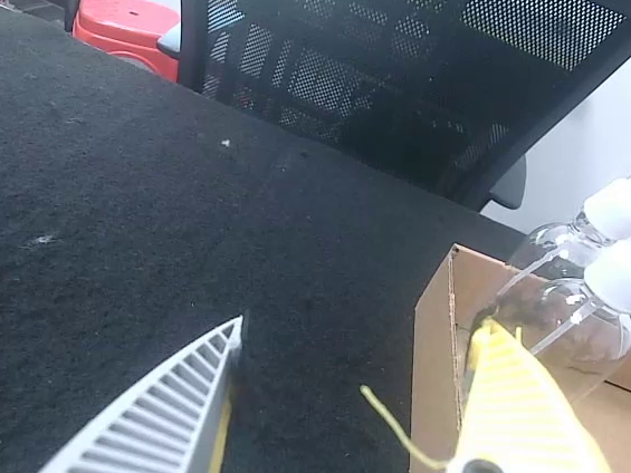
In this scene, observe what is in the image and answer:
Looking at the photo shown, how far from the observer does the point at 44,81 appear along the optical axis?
1.124 ft

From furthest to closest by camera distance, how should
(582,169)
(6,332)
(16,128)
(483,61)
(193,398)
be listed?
(582,169), (483,61), (16,128), (6,332), (193,398)

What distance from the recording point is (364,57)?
51.9 cm

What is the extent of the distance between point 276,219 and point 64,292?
134 mm

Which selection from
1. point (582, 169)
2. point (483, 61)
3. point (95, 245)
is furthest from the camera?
point (582, 169)

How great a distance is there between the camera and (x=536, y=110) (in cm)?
50.9

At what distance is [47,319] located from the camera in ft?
0.71

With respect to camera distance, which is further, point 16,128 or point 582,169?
point 582,169

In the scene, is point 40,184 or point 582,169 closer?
point 40,184

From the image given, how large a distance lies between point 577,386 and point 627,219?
0.219ft

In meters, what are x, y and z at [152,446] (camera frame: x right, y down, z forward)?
(-0.027, 0.035, 0.083)

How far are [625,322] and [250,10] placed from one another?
1.500 feet

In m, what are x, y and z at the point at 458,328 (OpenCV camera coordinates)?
(0.084, 0.054, 0.302)

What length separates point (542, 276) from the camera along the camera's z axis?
0.21 m

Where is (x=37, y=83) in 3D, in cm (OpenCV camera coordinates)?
(-18.8, -10.4, 33.9)

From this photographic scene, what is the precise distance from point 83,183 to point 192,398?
0.23 metres

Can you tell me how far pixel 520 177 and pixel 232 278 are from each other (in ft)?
1.96

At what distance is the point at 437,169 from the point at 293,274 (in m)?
0.34

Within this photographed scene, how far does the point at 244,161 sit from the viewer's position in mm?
357

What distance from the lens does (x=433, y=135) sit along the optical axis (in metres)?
0.56

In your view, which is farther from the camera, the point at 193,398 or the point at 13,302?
the point at 13,302

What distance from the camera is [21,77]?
1.109 feet

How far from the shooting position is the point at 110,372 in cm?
20.8
